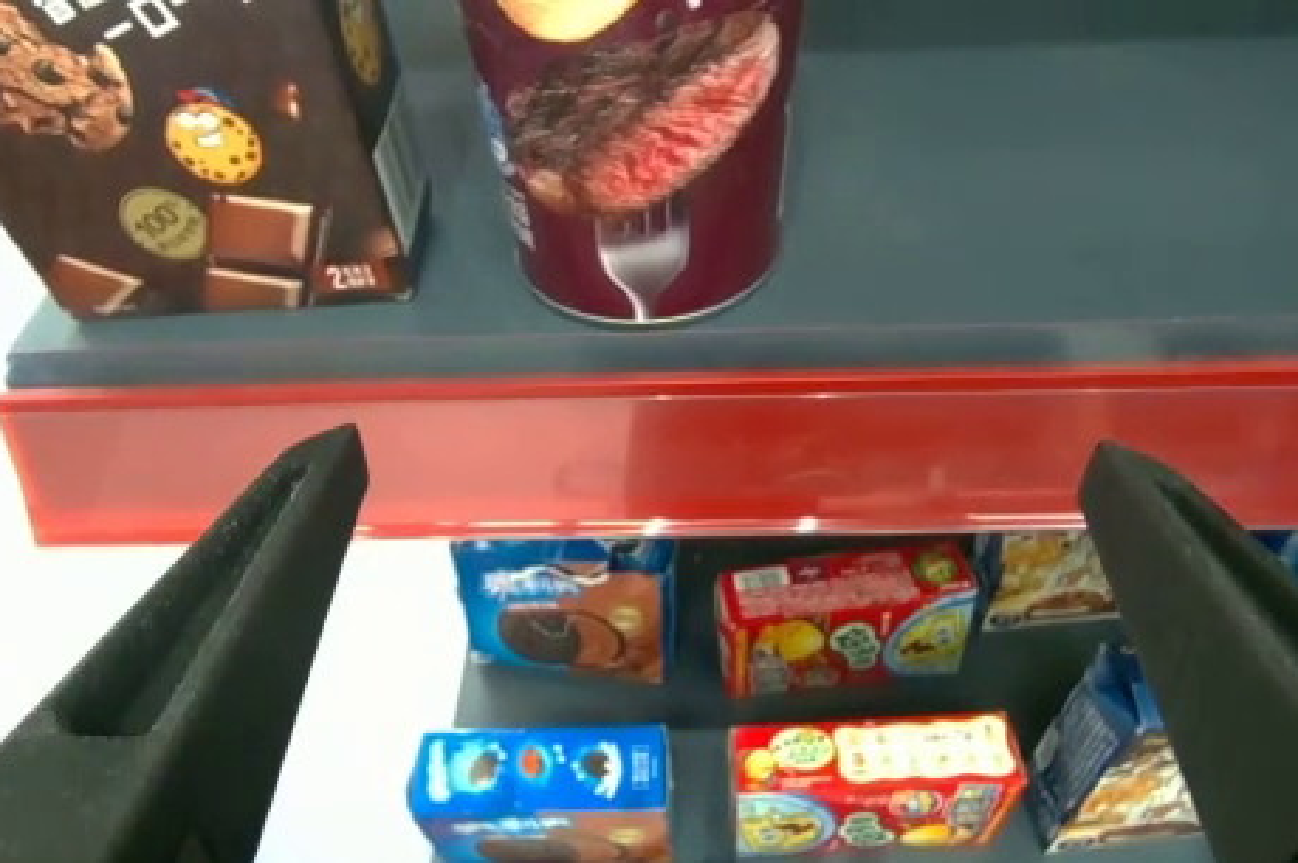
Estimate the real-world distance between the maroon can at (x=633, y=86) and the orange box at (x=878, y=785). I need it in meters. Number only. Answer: 0.397
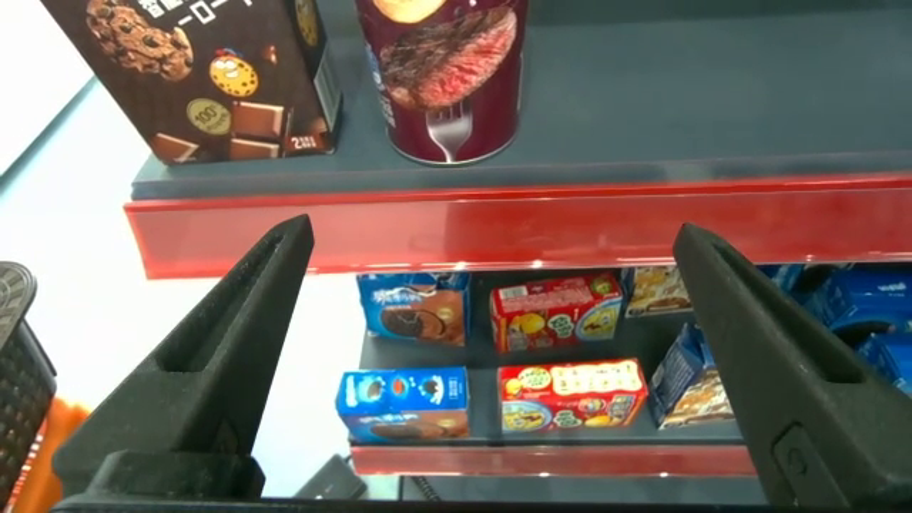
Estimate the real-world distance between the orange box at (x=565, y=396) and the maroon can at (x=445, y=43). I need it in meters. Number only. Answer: 0.395
